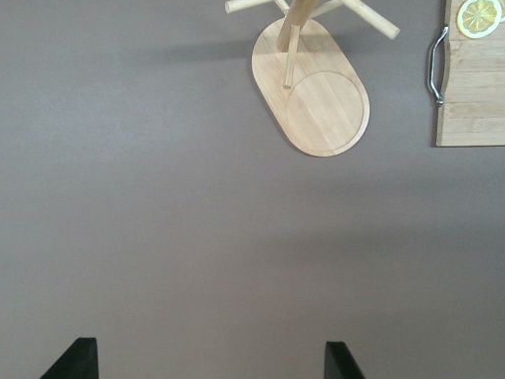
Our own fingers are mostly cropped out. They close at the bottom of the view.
* **move to the pale dowel at (254, 0) in tool frame:** 26 millimetres right; 236 millimetres up; 194 millimetres forward
